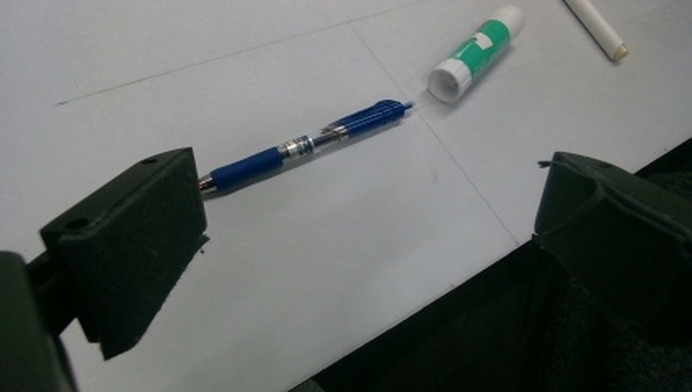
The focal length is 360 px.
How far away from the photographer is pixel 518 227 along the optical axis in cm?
20.9

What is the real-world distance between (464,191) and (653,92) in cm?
20.0

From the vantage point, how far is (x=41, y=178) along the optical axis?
18.3 cm

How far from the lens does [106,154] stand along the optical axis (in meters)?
0.19

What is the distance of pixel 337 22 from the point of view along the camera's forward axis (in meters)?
0.27

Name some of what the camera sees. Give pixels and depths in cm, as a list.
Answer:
- green-and-white glue stick (475, 51): 23.5 cm
- blue pen (302, 147): 20.4 cm
- cream-coloured stick (596, 28): 29.2 cm

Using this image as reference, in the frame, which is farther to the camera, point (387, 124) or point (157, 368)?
point (387, 124)

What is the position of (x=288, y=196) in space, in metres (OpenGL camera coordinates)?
(-0.032, 0.000, -0.197)

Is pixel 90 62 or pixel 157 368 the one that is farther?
pixel 90 62

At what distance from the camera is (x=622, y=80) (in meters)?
0.28

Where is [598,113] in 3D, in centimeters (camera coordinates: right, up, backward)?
(18.6, 6.1, -26.0)

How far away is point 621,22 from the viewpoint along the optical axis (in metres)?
0.31

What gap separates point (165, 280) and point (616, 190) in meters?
0.09

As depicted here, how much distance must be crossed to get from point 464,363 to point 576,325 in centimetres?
7.1

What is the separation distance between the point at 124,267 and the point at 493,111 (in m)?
0.24

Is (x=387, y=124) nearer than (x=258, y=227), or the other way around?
(x=258, y=227)

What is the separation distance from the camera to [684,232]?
54 mm

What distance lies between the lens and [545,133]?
244 millimetres
